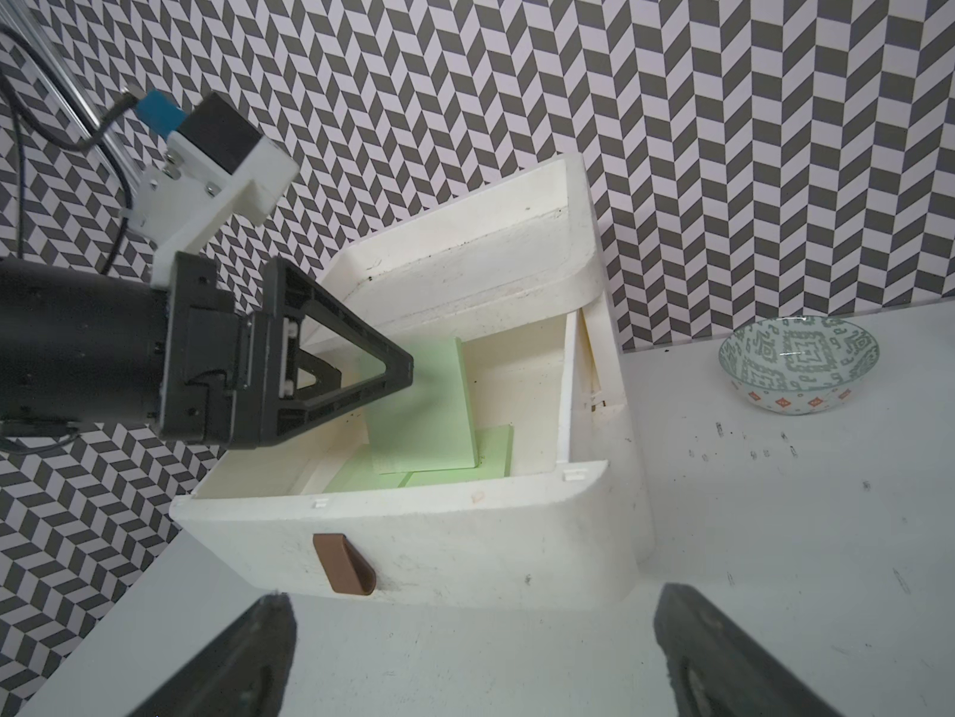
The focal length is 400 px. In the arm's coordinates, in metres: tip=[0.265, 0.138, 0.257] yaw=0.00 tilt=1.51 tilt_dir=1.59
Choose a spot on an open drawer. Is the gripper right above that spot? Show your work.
Open drawer: pixel (466, 527)
Spot straight below the gripper: below the picture
Error right in the picture ≈ -0.011 m
Error up in the picture ≈ 0.056 m
Picture right, in the arm's axes = (cos(yaw), sin(yaw)) = (cos(0.00), sin(0.00)) = (1.000, 0.000)
Picture up, in the arm's axes = (-sin(yaw), cos(yaw)) = (0.000, 1.000)
Move = error right · picture right + error up · picture up = -0.011 · (1.000, 0.000) + 0.056 · (0.000, 1.000) = (-0.011, 0.056) m
New position = tip + move = (0.265, 0.138) + (-0.011, 0.056) = (0.254, 0.194) m
Length of the move = √((-0.011)² + 0.056²) = 0.057 m
Lined up (within 0.02 m)? 0.057 ≥ 0.02, so no
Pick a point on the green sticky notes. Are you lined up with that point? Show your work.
Green sticky notes: pixel (423, 416)
Spot straight below the gripper: below the picture
Error right in the picture ≈ -0.042 m
Error up in the picture ≈ 0.163 m
Picture right, in the arm's axes = (cos(yaw), sin(yaw)) = (cos(0.00), sin(0.00)) = (1.000, 0.000)
Picture up, in the arm's axes = (-sin(yaw), cos(yaw)) = (0.000, 1.000)
Move = error right · picture right + error up · picture up = -0.042 · (1.000, 0.000) + 0.163 · (0.000, 1.000) = (-0.042, 0.163) m
New position = tip + move = (0.265, 0.138) + (-0.042, 0.163) = (0.223, 0.301) m
Length of the move = √((-0.042)² + 0.163²) = 0.168 m
Lined up (within 0.02 m)? 0.168 ≥ 0.02, so no
